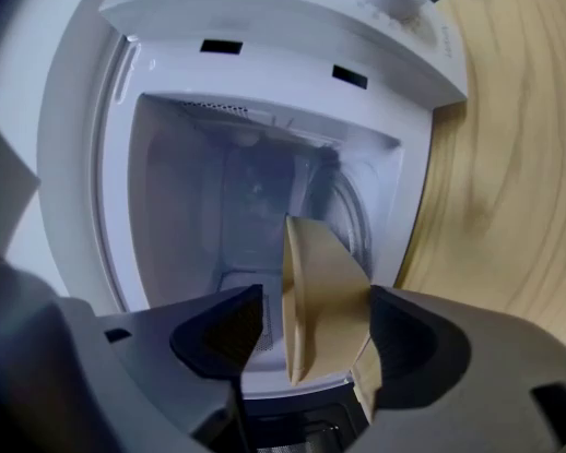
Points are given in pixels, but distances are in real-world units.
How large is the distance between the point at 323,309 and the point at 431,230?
11.4 centimetres

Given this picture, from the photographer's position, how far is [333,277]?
95mm

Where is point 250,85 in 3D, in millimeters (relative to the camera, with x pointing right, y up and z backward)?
(-21, 78, -74)

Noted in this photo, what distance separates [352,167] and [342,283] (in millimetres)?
122

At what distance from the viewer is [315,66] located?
70mm

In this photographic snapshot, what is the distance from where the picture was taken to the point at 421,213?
119 millimetres

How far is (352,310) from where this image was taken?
93 millimetres

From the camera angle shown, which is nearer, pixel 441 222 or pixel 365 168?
pixel 441 222

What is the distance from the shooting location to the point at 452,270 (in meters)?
0.09

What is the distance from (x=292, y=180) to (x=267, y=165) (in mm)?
64

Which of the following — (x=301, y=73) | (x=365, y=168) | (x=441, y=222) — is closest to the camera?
(x=301, y=73)

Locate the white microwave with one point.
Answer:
(275, 21)

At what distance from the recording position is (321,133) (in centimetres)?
12.4

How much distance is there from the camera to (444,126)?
85 mm

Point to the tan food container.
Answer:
(321, 260)

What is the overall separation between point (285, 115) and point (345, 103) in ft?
0.13

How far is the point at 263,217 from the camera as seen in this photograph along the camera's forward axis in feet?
1.23

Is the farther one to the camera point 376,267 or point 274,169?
point 274,169

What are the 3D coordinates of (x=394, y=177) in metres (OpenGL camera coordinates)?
(0.085, 0.037, -0.104)
